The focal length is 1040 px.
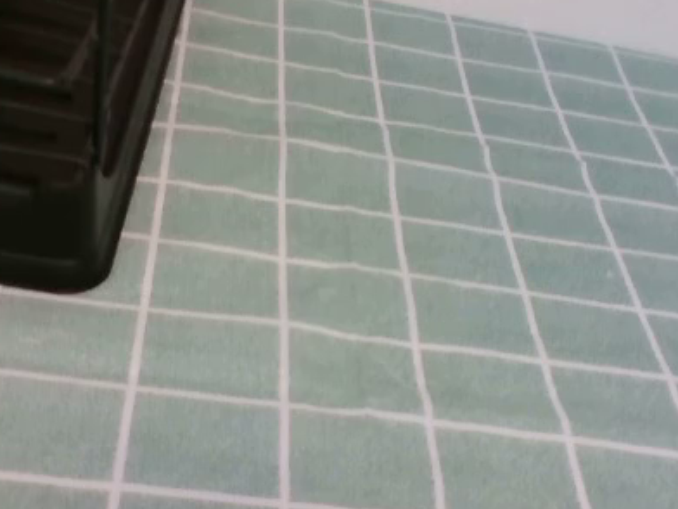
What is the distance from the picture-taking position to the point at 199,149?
0.408 meters

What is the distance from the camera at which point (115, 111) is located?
0.363 m

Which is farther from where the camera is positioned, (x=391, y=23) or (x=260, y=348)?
(x=391, y=23)

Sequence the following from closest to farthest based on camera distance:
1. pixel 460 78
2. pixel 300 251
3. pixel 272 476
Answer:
pixel 272 476, pixel 300 251, pixel 460 78

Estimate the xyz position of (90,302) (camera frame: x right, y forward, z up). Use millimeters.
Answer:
(-78, 328, -15)

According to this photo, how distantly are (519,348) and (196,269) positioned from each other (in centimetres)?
11.4

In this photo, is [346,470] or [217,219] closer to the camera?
[346,470]

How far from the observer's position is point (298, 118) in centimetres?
44.4

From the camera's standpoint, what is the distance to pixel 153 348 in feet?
1.043

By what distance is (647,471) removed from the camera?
1.077 feet

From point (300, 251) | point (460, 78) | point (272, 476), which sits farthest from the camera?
point (460, 78)

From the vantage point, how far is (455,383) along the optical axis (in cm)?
33.9

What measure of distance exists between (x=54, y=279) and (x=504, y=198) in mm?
193

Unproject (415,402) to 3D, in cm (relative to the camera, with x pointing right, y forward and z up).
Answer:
(2.4, 32.8, -4.7)

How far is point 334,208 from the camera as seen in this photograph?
1.310 feet

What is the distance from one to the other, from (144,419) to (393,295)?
0.108m

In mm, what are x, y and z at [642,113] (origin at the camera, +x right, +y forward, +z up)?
(149, 523, 69)

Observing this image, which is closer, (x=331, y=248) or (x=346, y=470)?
(x=346, y=470)

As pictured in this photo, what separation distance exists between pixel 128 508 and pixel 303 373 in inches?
2.99

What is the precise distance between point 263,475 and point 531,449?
0.088m

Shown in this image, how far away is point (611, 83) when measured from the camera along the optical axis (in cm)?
53.9

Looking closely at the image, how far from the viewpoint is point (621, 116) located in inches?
20.28

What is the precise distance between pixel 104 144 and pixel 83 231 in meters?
0.034
